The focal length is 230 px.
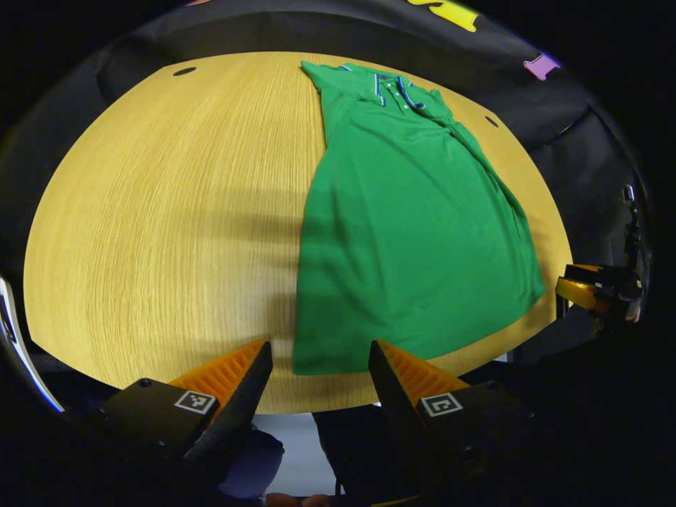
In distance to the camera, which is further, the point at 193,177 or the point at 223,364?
the point at 193,177

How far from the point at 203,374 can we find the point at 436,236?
0.24m

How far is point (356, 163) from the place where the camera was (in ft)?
0.71

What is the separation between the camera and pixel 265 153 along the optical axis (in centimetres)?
20.0

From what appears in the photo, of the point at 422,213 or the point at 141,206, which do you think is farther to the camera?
the point at 422,213

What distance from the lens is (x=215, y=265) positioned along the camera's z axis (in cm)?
15.8

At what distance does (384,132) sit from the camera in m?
0.25

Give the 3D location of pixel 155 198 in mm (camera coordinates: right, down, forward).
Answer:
(-172, -61, 154)

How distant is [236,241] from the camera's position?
0.17 meters

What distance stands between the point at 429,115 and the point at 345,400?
1.491 ft

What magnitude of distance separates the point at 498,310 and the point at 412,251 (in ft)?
0.53

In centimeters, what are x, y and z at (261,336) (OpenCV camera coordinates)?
(-5.8, 7.2, 15.3)

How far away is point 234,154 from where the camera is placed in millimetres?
190

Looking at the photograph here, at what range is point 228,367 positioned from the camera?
99 millimetres

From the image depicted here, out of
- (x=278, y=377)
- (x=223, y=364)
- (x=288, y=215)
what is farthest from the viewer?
(x=288, y=215)

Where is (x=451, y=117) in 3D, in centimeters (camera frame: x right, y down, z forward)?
(21.8, -29.4, 31.2)

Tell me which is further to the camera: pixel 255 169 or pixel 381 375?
pixel 255 169

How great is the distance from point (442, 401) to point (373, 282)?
127 millimetres

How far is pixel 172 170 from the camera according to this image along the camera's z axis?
0.545ft

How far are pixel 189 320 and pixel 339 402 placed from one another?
146mm

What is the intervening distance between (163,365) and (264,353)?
0.327 ft

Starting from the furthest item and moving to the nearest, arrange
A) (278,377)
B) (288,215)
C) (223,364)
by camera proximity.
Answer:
(288,215), (278,377), (223,364)

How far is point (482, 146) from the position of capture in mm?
328
